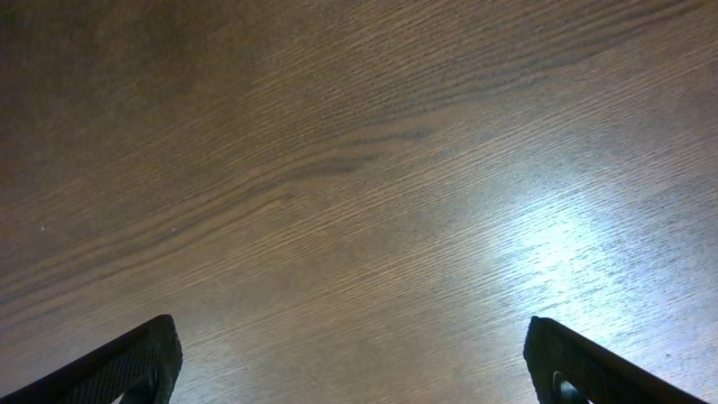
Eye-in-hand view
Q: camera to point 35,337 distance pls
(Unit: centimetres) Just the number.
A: 26.8
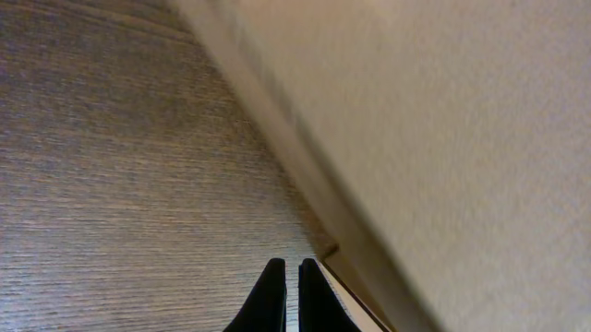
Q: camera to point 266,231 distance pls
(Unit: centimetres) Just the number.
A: 15.2
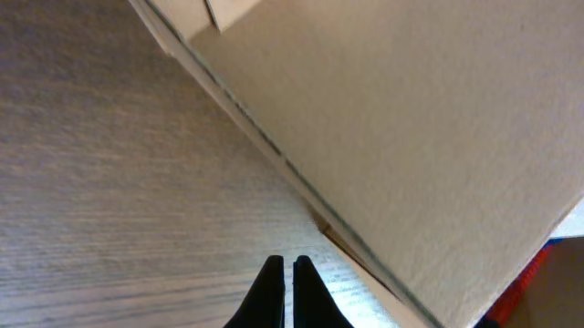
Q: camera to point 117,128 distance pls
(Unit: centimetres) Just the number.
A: 13.9
